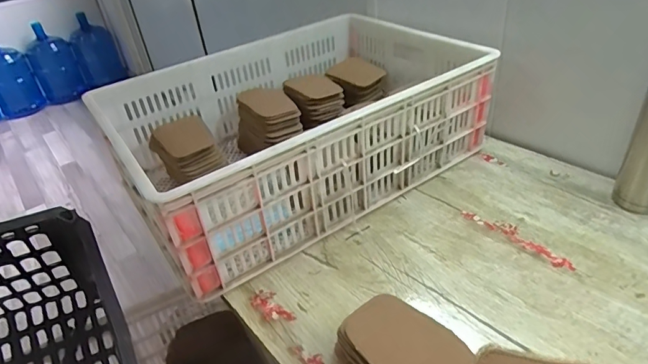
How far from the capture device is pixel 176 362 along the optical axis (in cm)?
82.1

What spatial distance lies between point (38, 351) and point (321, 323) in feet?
1.73

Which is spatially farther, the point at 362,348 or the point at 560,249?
the point at 560,249

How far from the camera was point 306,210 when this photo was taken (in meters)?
0.63

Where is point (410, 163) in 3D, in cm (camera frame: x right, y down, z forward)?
(14.4, -3.0, 72.6)

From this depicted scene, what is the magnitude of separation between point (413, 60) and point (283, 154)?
51.8 cm

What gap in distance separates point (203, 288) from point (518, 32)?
711 mm

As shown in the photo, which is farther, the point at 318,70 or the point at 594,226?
the point at 318,70

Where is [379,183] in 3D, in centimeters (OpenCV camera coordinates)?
(9.1, 0.2, 71.3)

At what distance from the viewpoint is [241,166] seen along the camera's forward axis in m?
0.52

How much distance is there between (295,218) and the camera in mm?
624

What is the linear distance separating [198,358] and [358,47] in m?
0.77

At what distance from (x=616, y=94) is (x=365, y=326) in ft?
2.39

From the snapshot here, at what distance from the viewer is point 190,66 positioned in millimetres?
861

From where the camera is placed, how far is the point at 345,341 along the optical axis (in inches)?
17.72

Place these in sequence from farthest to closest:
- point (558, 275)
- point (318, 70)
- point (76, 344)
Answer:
1. point (318, 70)
2. point (76, 344)
3. point (558, 275)

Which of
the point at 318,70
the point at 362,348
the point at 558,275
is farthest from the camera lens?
the point at 318,70

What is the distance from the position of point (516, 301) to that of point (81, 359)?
701 mm

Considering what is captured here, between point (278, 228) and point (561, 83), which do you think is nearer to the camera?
point (278, 228)

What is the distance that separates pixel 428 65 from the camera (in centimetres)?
90.7

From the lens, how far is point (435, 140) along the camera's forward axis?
0.75 metres

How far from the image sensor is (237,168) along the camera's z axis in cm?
51.4

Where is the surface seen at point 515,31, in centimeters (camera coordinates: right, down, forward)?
(35.4, -27.8, 80.8)
